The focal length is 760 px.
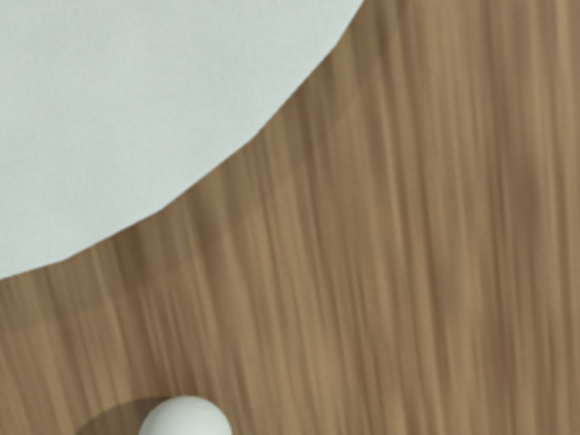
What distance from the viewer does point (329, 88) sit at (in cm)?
14.9

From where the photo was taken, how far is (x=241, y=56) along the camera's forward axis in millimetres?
129

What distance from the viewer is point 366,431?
168mm

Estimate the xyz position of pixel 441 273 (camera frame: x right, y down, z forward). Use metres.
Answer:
(0.032, 0.012, 0.158)

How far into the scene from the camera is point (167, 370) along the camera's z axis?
0.17 m

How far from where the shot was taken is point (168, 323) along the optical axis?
164 millimetres

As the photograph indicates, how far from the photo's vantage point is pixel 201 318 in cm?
16.3

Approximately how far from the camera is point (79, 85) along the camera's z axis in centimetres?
13.8

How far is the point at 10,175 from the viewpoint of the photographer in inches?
5.49

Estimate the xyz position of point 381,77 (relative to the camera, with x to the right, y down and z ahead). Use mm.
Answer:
(18, -27, 148)

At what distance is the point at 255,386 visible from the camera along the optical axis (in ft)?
0.55

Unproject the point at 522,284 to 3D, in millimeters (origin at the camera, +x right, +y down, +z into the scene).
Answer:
(48, 14, 157)
